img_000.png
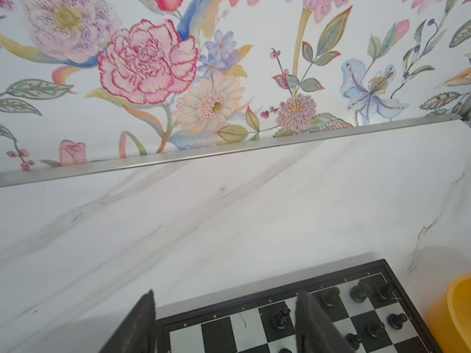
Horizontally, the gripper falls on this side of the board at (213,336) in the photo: right
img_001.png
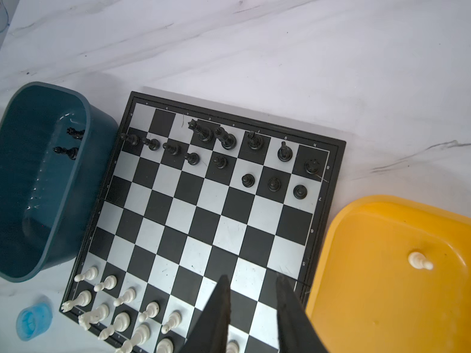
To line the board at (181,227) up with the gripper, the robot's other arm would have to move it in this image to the right.
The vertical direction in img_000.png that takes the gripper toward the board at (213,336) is down.
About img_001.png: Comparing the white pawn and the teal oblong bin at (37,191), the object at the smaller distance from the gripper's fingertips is the white pawn.
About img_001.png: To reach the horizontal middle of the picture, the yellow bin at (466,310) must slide left.
